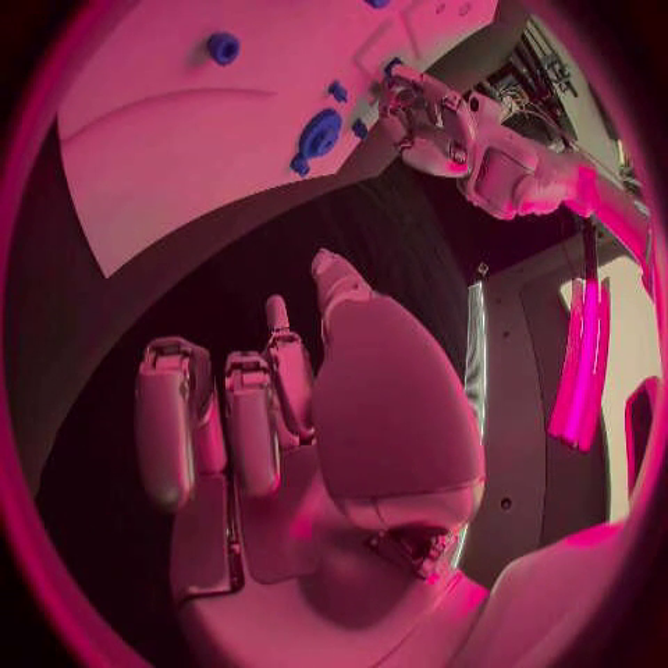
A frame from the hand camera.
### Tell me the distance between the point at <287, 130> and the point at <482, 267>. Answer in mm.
Roughly 2828 mm.

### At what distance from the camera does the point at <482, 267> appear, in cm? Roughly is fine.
I'd estimate 196 cm.

